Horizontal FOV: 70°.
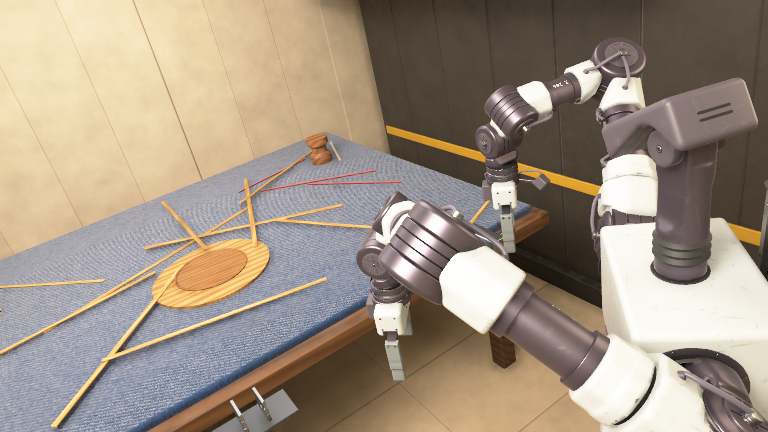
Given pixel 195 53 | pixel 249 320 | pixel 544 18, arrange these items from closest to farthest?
pixel 249 320, pixel 544 18, pixel 195 53

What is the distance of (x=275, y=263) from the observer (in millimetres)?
1850

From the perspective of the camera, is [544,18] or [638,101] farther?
[544,18]

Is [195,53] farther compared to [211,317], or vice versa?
[195,53]

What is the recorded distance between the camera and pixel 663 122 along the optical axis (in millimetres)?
590

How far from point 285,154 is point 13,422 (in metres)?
1.696

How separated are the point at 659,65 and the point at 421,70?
1.300m

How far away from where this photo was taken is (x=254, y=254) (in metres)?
1.914

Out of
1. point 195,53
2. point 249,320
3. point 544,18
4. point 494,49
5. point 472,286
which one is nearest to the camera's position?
point 472,286

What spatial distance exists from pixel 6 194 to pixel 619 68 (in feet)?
8.285

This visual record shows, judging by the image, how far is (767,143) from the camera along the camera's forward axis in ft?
5.226

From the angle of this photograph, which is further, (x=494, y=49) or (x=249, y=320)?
(x=494, y=49)

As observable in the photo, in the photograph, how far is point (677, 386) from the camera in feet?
1.793

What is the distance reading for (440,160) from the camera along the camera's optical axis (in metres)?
3.035

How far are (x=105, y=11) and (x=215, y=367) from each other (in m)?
1.816

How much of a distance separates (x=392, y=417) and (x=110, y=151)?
5.821 feet

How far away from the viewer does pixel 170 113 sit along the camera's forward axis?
2.707 metres

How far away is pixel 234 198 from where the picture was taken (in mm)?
2428

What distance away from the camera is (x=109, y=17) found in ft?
8.039

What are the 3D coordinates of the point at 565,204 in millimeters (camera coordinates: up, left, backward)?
(49, -779, -2374)

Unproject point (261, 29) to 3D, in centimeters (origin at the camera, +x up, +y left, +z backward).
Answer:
(95.5, 62.8, -283.4)

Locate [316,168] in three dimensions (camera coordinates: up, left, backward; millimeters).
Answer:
(219, 311, -2550)

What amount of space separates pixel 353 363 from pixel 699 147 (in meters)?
1.996
